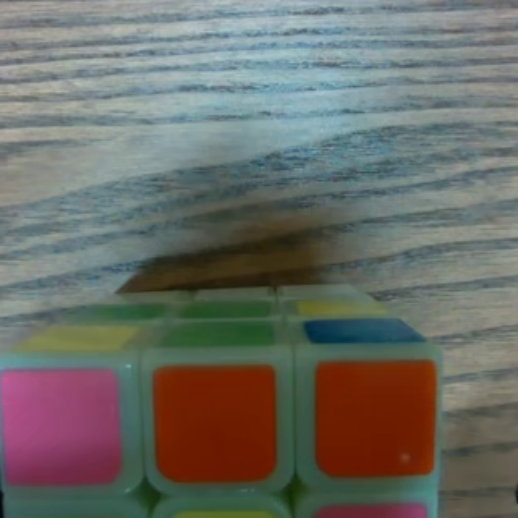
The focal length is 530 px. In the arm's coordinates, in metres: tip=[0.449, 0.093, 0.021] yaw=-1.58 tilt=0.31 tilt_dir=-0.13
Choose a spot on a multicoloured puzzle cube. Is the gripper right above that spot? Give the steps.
Multicoloured puzzle cube: at (219, 413)
Going straight down, the gripper lands at: (261, 472)
Gap right in the image ~ -0.005 m
Gap up in the image ~ 0.023 m
Image right, in the arm's axes = (cos(yaw), sin(yaw)) = (cos(-1.58), sin(-1.58)) = (-0.009, -1.000)
Image up, in the arm's axes = (-sin(yaw), cos(yaw)) = (1.000, -0.009)
Move = gap right * image right + gap up * image up = -0.005 * (-0.009, -1.000) + 0.023 * (1.000, -0.009) = (0.023, 0.005) m
Target = tip + move = (0.449, 0.093) + (0.023, 0.005) = (0.472, 0.098) m
Distance to move = sqrt(0.023**2 + 0.005**2) = 0.024 m
Lined up (within 0.02 m)? 0.024 >= 0.02, so no
